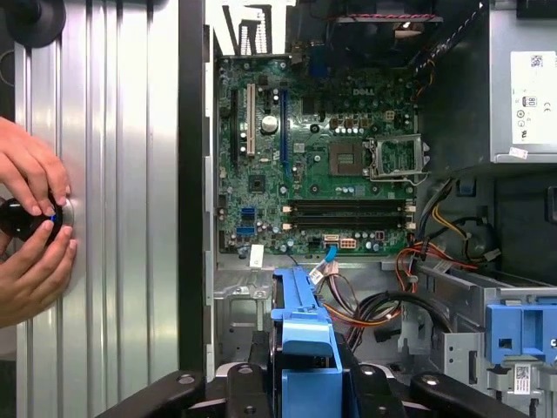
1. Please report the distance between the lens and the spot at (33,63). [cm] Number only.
44.9
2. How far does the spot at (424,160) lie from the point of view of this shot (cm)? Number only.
40.3
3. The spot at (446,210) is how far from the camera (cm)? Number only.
44.1
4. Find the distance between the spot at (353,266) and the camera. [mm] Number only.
441
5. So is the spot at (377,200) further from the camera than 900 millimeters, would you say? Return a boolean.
False
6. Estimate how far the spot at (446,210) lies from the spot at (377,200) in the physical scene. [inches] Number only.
3.8
